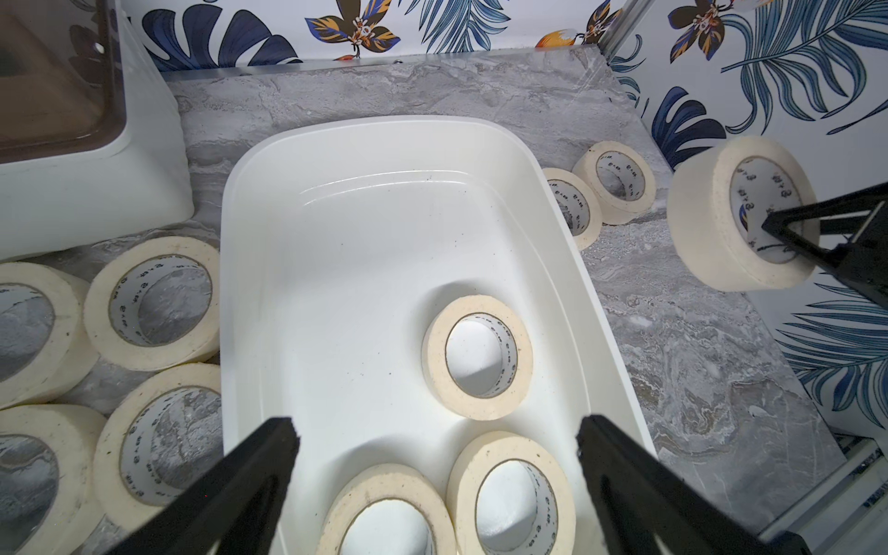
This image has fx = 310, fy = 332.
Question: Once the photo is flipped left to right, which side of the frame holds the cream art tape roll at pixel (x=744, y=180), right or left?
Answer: left

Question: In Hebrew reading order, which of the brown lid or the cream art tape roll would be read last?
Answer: the brown lid

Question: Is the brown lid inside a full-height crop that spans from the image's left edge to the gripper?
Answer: yes

